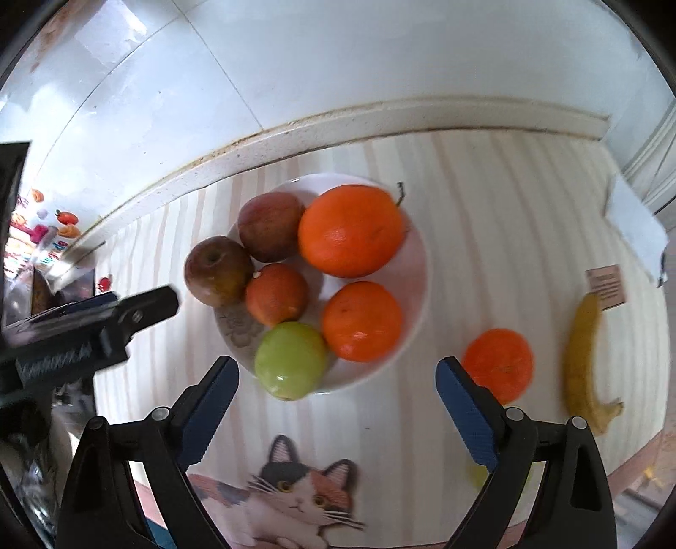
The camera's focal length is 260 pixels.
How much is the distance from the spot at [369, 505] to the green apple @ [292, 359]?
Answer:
182 mm
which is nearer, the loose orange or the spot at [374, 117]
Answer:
the loose orange
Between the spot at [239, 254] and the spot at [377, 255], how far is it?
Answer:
115 mm
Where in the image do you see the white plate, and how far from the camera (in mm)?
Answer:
[416, 270], 213 mm
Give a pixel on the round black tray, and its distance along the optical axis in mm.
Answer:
no round black tray in view
